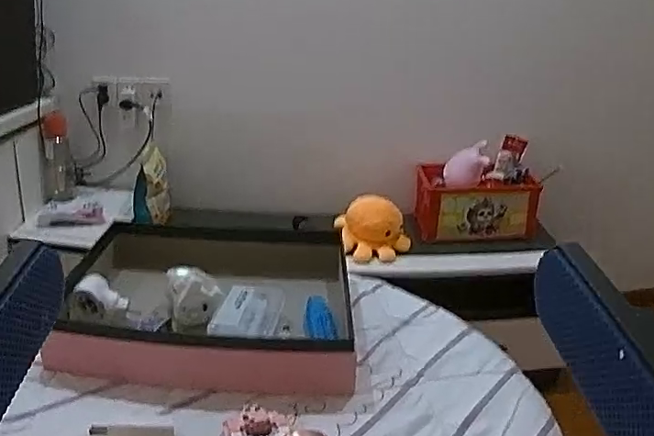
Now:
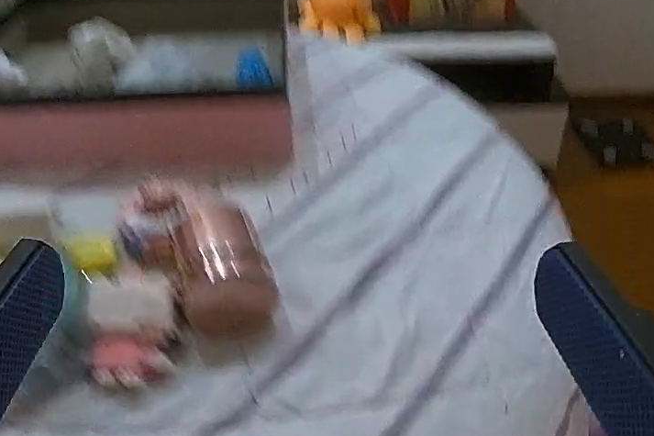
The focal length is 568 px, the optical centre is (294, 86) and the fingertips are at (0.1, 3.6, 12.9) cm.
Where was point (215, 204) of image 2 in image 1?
[301, 428]
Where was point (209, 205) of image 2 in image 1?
[298, 429]
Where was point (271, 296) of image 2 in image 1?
out of view
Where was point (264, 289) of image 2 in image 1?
out of view
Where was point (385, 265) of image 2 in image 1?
out of view
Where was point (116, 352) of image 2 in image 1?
out of view
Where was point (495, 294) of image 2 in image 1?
out of view
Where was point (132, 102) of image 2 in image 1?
[228, 343]
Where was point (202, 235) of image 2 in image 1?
out of view
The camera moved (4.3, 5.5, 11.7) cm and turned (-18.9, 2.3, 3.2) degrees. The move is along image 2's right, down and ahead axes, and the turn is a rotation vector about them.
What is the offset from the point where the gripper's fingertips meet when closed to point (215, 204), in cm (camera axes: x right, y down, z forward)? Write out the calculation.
In image 1: (301, 428)
Lens distortion: too large to triangulate
Depth by eye ≈ 27.5 cm
Right of the camera = (x - centre x) · depth / focal length = (215 - 294) · 27.5 / 568 = -3.8 cm
Down from the camera = (y - centre y) · depth / focal length = (204 - 86) · 27.5 / 568 = 5.7 cm
From the fingertips = (right, down, depth) - fingertips = (-3.8, 5.7, 27.5) - (0.1, 3.6, 12.9) = (-3.9, 2.1, 14.6) cm
Would the fingertips close on that exact spot? no
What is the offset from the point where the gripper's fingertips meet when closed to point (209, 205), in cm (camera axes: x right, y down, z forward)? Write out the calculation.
In image 1: (298, 429)
Lens distortion: too large to triangulate
Depth by eye ≈ 27.3 cm
Right of the camera = (x - centre x) · depth / focal length = (209 - 294) · 27.3 / 568 = -4.1 cm
Down from the camera = (y - centre y) · depth / focal length = (205 - 86) · 27.3 / 568 = 5.7 cm
From the fingertips = (right, down, depth) - fingertips = (-4.1, 5.7, 27.3) - (0.1, 3.6, 12.9) = (-4.2, 2.1, 14.4) cm
Would the fingertips close on that exact spot? no
